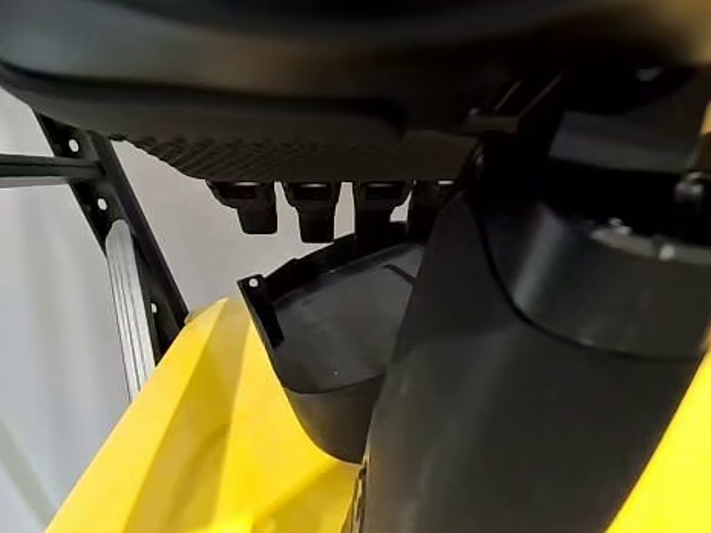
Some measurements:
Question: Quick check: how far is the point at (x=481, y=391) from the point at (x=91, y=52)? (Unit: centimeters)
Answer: 6.8

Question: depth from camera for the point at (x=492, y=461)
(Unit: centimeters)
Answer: 7.4

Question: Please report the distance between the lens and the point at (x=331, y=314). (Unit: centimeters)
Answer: 17.3

